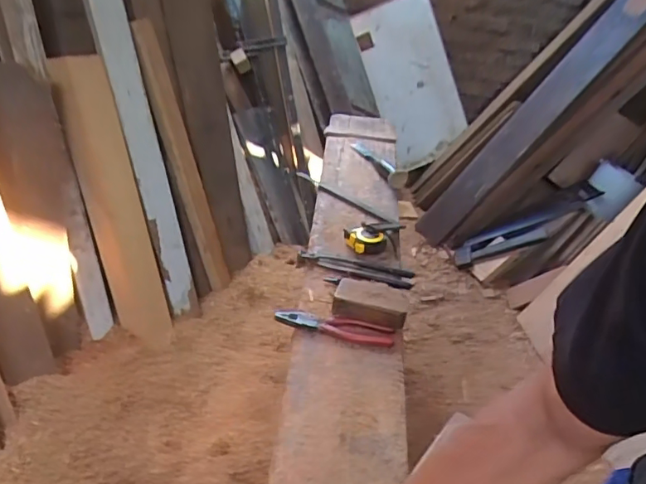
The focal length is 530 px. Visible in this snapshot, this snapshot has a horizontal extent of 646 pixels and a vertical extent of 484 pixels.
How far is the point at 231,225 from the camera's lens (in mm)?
1472

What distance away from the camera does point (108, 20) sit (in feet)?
3.220

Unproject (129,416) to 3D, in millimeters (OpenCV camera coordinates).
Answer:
(-397, 358, 1083)

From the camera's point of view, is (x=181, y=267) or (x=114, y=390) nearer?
(x=114, y=390)

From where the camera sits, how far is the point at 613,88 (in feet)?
5.990

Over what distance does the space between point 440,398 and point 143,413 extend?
83.9 cm

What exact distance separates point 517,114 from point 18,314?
176.2 cm

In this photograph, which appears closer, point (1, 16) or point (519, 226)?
point (1, 16)

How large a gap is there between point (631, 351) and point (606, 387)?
0.037 m

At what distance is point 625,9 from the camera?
181.3 centimetres

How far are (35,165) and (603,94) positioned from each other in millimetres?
1789

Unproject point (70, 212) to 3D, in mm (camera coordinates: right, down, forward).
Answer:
(-514, -60, 1072)

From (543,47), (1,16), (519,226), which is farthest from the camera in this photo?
(543,47)

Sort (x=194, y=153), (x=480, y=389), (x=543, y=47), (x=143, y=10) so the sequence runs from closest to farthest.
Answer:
(x=143, y=10), (x=194, y=153), (x=480, y=389), (x=543, y=47)

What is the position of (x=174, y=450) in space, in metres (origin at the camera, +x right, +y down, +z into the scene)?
(-0.306, 0.430, 1.089)

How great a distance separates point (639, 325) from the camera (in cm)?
30.1

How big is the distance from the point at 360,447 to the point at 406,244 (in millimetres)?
1318

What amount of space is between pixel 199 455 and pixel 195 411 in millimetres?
139

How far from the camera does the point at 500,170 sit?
78.13 inches

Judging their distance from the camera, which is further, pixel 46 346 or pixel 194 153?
pixel 194 153

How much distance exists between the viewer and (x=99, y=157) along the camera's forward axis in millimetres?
1058

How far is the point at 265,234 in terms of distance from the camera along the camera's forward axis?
5.426 ft

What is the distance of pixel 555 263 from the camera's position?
1834 millimetres
